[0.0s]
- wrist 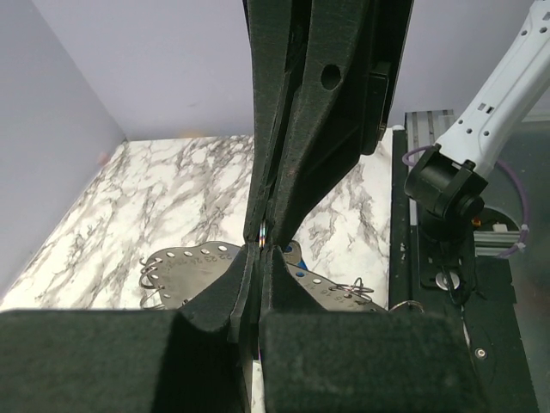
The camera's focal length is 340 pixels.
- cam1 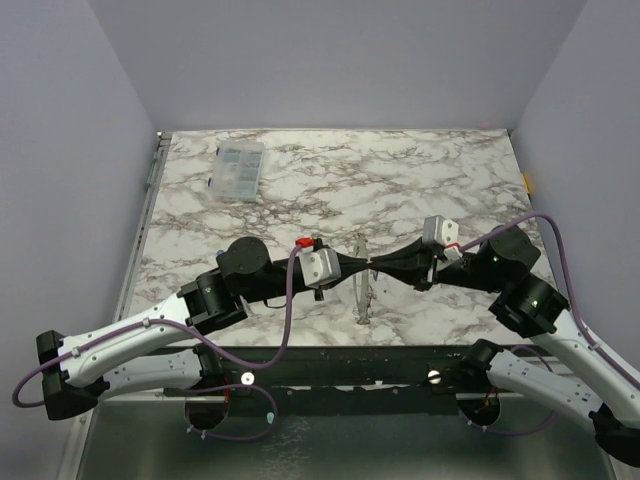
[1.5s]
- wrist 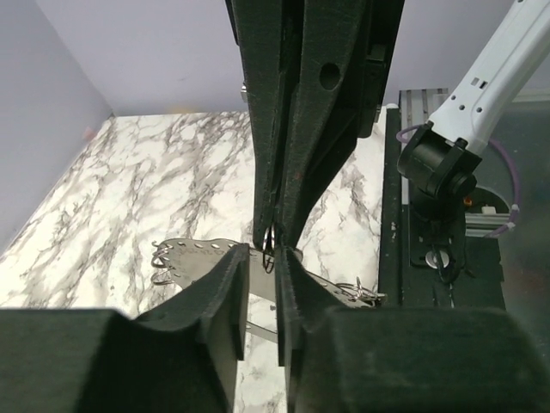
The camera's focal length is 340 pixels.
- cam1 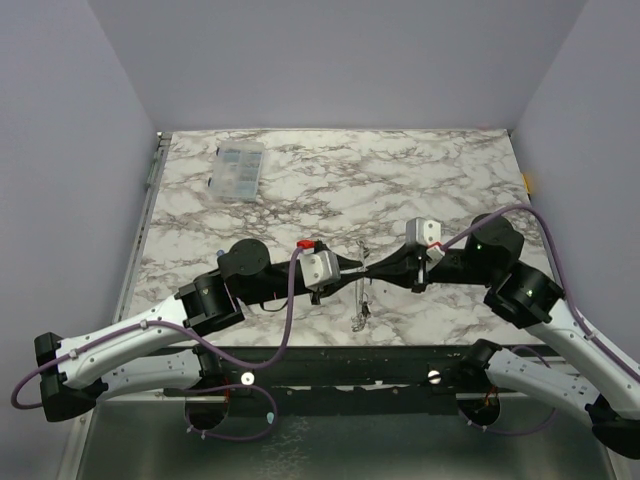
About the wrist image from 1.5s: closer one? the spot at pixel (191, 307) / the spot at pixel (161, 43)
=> the spot at pixel (191, 307)
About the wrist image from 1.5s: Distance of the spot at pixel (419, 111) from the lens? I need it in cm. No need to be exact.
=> 66 centimetres
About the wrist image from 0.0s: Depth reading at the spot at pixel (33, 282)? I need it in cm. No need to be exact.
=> 65 centimetres
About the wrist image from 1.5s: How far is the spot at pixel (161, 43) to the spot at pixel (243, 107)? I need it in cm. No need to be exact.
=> 22 centimetres
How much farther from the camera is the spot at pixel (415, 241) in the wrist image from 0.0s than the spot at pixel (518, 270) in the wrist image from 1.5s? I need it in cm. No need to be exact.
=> 8 centimetres
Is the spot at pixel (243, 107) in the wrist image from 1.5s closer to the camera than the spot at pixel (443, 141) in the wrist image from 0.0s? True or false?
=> false
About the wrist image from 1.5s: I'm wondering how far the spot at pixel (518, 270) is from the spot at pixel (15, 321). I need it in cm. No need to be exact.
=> 53 centimetres
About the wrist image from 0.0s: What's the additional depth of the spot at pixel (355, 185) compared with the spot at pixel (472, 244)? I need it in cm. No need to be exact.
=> 14 centimetres
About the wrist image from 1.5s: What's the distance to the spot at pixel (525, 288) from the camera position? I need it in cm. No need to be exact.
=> 42 centimetres
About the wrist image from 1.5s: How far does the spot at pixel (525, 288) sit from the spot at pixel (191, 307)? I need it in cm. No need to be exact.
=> 48 centimetres
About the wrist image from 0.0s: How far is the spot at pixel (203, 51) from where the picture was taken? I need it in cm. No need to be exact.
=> 71 centimetres
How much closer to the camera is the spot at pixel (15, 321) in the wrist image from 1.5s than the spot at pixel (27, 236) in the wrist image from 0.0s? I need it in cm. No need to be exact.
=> 67 centimetres
